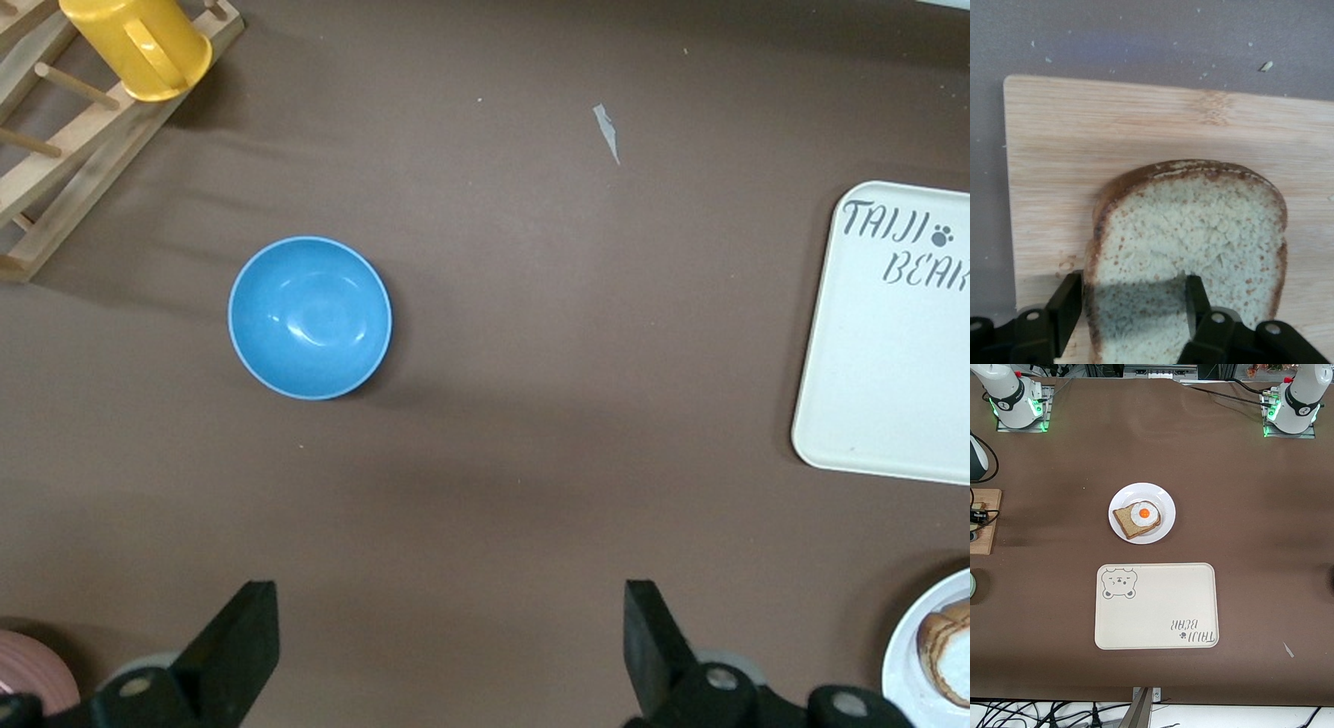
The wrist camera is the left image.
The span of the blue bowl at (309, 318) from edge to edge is 13.6cm.
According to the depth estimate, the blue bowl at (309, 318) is 52.5cm from the camera.
